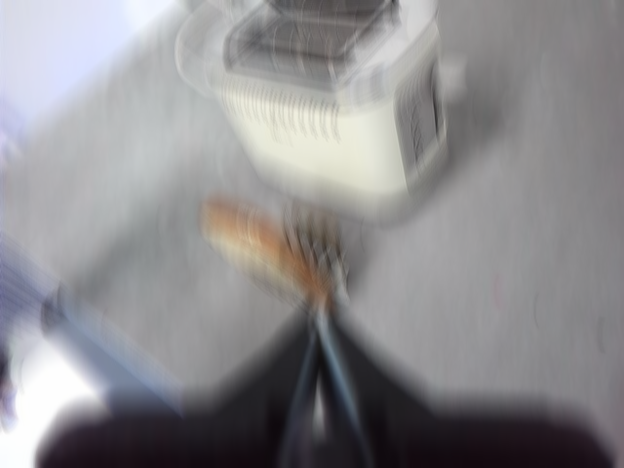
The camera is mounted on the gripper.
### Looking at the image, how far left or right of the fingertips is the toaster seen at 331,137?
Around 0.5 inches to the right.

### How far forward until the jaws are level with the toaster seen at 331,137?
Something like 13.2 inches.

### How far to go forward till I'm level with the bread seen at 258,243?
9.1 inches ahead.

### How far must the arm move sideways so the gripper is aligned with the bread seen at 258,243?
2.0 inches to the left or so.

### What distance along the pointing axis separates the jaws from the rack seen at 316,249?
Still 14.2 inches.

